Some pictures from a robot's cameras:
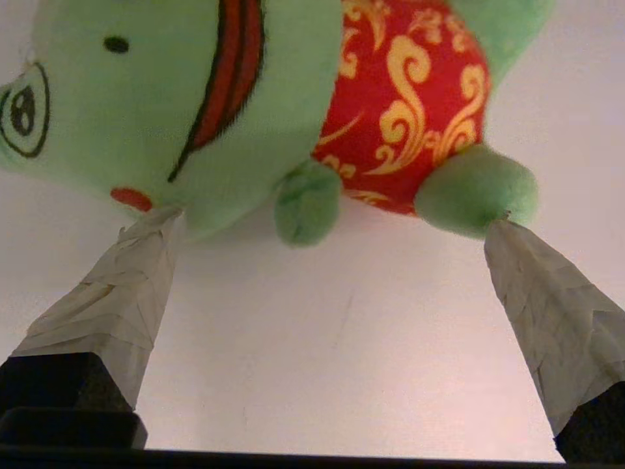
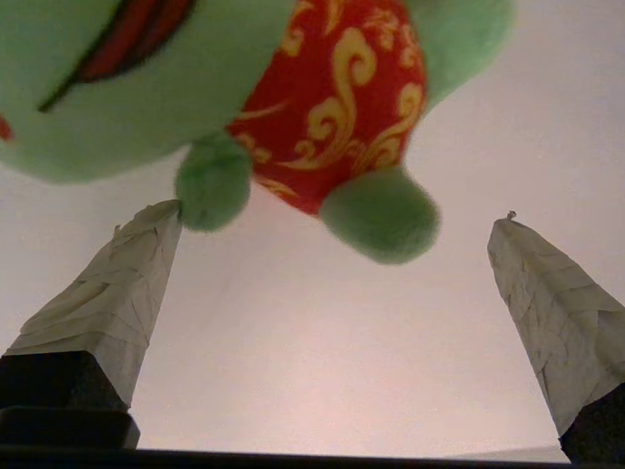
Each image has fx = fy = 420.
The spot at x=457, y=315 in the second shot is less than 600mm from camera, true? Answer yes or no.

yes

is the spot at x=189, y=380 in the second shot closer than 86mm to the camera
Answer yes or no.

no

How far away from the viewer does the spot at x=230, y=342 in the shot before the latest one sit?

About 206mm from the camera.

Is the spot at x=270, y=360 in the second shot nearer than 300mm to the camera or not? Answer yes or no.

yes

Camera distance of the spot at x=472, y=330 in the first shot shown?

Around 231mm.

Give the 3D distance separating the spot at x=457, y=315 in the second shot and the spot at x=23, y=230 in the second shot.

That's roughly 251mm.

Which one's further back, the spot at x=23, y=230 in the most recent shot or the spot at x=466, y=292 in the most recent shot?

The spot at x=466, y=292 in the most recent shot is farther.

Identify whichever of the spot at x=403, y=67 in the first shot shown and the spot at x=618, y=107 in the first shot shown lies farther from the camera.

The spot at x=618, y=107 in the first shot shown.

